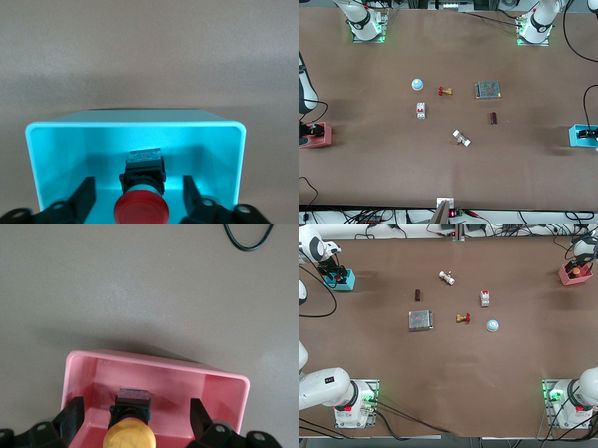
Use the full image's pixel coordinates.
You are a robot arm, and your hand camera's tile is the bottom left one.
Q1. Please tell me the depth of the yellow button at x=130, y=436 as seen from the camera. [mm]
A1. 125 mm

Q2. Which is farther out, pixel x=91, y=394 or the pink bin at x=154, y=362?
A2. pixel x=91, y=394

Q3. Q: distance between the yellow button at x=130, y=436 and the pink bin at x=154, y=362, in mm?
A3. 54 mm

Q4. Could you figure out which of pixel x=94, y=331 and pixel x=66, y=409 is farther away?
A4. pixel x=94, y=331

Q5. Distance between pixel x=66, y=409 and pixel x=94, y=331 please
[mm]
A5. 95 mm

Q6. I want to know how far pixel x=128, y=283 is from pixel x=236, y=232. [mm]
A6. 138 mm

